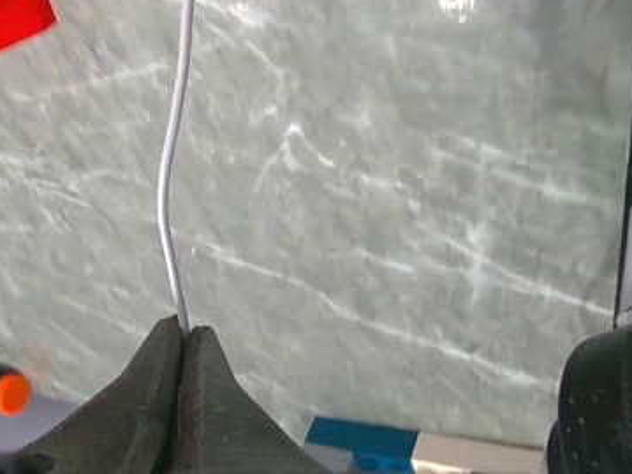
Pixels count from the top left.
Give me the depth of pixel (587,346). No need to be exact. Don't use digits.
=> Sixteen centimetres
How far apart, point to point, are pixel (162,0) and pixel (275,326)? No need to be exact. Don't use digits.
=> Eighteen centimetres
How much more distant from the viewpoint is pixel (504,318) than pixel (162,0)? No need to be exact. Don't use digits.
=> Five centimetres
Tell me the distance from the viewpoint to pixel (275,326). No need to be exact. Don't use digits.
=> Thirty-seven centimetres
